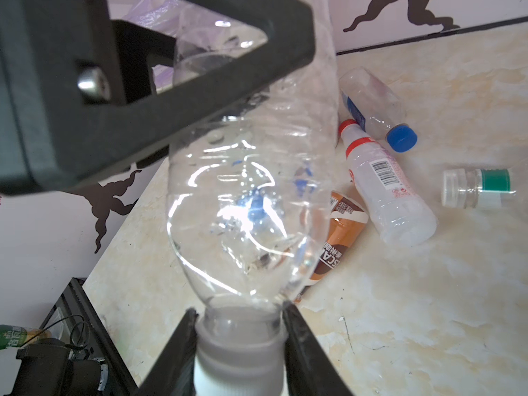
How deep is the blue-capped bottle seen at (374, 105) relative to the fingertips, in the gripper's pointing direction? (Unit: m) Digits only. 0.291
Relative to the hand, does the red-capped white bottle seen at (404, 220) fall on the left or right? right
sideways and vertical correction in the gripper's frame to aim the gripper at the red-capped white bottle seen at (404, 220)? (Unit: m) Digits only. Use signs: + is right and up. 0.175, -0.054
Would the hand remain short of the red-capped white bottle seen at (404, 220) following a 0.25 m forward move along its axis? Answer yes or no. No
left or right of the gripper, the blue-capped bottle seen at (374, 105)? right
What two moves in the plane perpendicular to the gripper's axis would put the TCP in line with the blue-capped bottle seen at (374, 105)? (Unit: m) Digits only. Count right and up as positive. 0.201, 0.030
